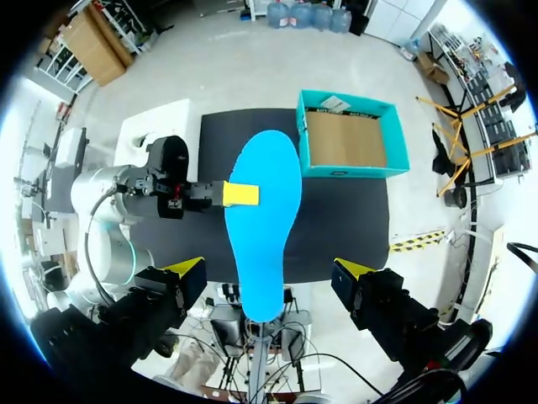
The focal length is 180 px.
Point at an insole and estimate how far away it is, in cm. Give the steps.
Pixel: (267, 160)
Edges: (225, 220), (289, 229)
Size in the image = sqrt((289 - 225)^2 + (229 - 220)^2) = 65 px
Real size: about 7.7 cm
Depth = focal length * real size / size in the image = 180 * 7.7 / 65 = 21.3 cm
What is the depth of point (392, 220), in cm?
139.9
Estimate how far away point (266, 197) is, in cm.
20.7
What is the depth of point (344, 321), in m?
1.32
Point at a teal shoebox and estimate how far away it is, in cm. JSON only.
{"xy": [350, 134], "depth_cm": 66.3}
